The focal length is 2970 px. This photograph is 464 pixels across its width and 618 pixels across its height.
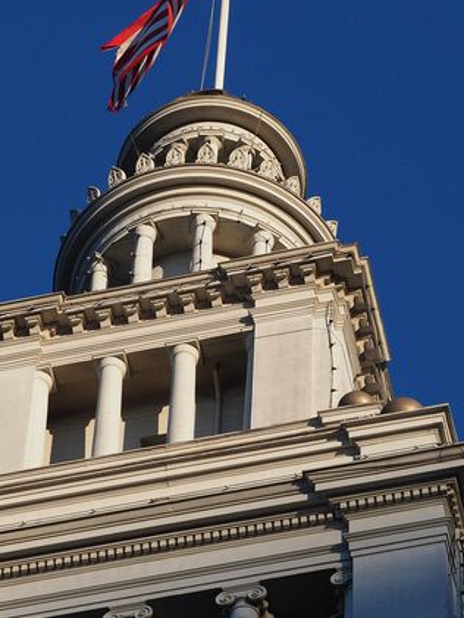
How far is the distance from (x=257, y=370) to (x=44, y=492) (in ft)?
24.7

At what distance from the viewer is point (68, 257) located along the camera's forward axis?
64.7 metres

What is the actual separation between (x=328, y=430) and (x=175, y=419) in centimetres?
732

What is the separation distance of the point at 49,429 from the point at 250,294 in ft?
15.7

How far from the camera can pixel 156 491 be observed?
163 feet

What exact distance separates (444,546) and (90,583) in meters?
5.82

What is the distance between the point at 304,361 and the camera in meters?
56.7

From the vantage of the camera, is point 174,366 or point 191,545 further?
point 174,366

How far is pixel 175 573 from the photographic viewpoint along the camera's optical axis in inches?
1854

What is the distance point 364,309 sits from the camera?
5963 cm

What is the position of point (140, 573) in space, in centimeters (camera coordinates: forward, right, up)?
(4735, -146, -420)

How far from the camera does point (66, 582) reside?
156ft

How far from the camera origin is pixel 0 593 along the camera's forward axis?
47.9 meters

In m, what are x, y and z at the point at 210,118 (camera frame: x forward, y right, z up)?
(67.79, -0.49, 4.36)

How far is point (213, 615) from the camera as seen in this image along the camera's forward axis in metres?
46.8

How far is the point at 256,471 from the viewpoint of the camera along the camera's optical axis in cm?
4960

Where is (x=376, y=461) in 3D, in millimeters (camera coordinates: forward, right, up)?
(47242, 2294, -2422)

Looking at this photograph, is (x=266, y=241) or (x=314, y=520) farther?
(x=266, y=241)

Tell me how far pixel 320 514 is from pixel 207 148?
2040 cm

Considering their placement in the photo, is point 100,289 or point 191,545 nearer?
point 191,545

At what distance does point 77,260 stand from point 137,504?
1662cm
